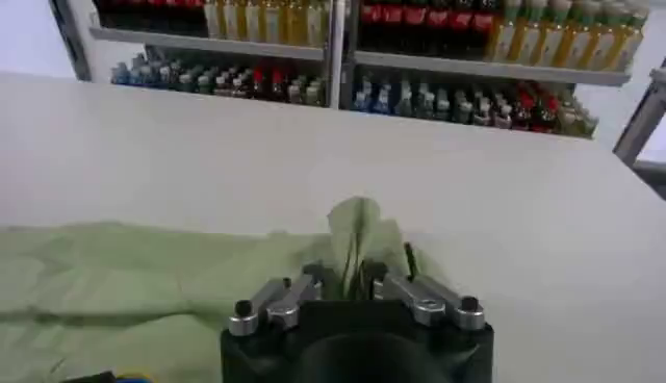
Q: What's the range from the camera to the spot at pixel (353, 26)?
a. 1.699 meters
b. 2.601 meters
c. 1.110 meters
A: c
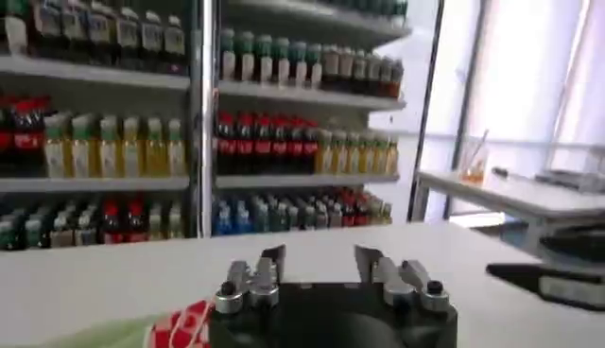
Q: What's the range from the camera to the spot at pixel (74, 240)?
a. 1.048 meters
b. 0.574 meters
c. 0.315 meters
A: a
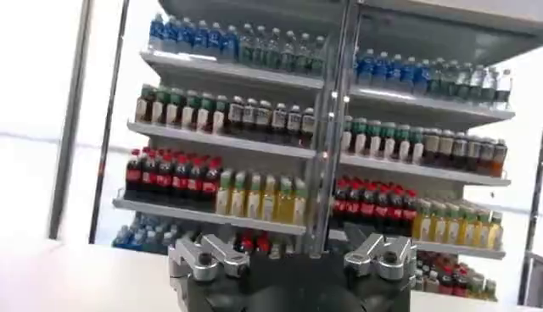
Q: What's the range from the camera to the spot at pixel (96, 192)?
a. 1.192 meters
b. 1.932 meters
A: a
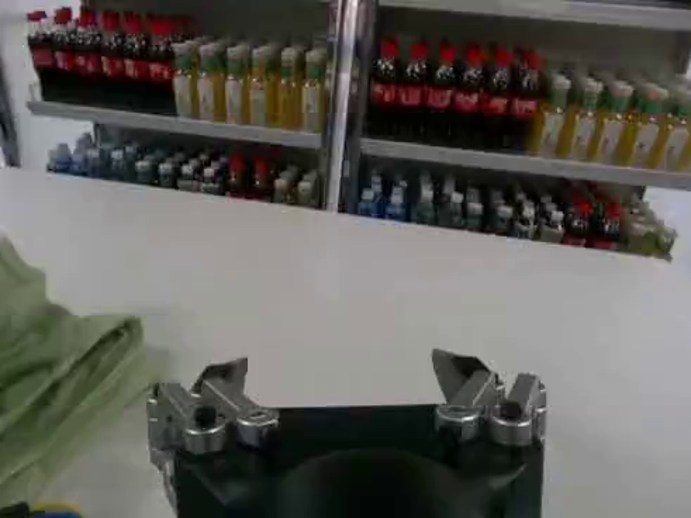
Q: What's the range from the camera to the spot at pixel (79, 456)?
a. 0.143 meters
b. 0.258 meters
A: b
